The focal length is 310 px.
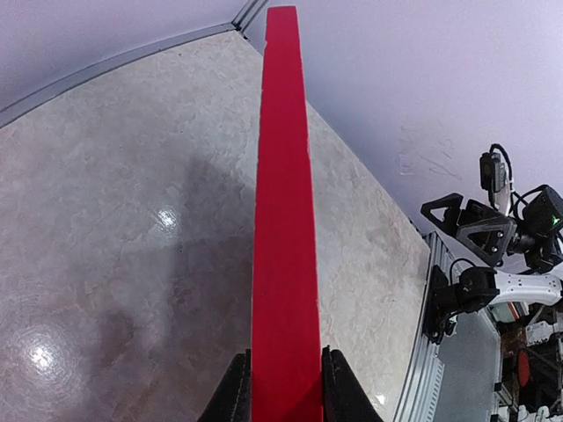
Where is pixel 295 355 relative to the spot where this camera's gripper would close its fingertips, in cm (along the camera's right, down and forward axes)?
(0.2, -1.1, -1.4)

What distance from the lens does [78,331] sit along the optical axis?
0.24 m

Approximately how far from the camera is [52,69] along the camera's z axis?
0.959ft

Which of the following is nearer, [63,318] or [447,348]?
[63,318]

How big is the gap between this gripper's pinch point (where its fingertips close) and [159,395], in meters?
0.24

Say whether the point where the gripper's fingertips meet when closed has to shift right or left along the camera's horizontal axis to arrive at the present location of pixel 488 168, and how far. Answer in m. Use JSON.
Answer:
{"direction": "right", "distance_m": 0.286}

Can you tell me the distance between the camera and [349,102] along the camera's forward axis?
68.0cm

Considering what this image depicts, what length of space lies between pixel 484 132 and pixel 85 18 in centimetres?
74.4

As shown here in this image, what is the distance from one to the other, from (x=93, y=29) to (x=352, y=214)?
51.8 cm

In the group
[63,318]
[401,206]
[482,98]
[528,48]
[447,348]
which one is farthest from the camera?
[401,206]

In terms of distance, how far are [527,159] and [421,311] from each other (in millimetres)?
423

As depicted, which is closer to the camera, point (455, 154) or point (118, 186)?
point (118, 186)

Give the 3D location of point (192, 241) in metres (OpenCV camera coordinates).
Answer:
(-0.106, 0.035, 0.353)

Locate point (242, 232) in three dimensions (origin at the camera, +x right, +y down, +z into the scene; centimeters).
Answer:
(-5.2, 2.7, 40.3)

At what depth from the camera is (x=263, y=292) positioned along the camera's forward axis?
0.297 ft

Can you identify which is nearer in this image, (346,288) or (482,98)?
(346,288)

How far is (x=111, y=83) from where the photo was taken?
0.36m

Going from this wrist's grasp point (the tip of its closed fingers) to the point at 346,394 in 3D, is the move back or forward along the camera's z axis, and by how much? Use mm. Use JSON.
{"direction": "back", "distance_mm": 28}

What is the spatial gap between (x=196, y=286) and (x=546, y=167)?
75.2cm

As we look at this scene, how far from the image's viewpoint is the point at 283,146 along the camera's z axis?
116 millimetres

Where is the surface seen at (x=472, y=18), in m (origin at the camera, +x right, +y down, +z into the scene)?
(0.369, -0.375, 0.440)

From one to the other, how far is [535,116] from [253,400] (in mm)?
728

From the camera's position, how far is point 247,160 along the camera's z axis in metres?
0.46

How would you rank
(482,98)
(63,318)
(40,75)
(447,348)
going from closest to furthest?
(63,318) → (40,75) → (482,98) → (447,348)

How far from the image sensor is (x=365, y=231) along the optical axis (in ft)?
1.88

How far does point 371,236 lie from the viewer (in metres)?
0.58

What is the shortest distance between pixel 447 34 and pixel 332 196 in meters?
0.41
